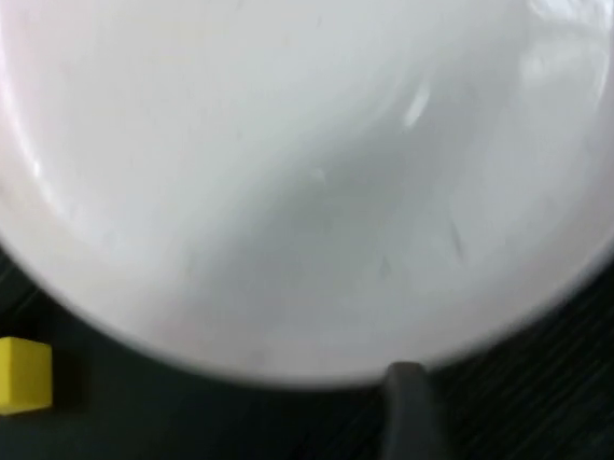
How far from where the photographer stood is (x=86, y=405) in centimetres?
36.7

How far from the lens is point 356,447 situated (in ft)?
1.050

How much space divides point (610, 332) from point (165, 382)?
8.99 inches

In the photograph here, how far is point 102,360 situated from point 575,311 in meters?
0.255

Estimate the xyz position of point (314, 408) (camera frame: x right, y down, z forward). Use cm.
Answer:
(0.4, 9.2, 33.2)

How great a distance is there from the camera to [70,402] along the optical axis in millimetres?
370

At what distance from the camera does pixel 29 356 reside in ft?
1.184

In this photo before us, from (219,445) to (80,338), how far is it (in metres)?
0.109

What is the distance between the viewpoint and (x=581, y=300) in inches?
12.33

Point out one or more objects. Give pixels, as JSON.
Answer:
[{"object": "plate", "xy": [278, 139]}]

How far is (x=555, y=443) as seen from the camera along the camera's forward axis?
0.978ft

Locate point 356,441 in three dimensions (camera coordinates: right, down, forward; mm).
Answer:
(24, 105, 321)

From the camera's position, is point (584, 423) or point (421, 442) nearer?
point (421, 442)

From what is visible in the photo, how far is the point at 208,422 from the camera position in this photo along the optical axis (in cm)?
34.5

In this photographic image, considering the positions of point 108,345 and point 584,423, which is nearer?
point 584,423

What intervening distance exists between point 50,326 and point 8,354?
41mm

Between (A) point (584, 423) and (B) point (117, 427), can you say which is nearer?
(A) point (584, 423)

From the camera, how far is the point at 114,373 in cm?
36.9
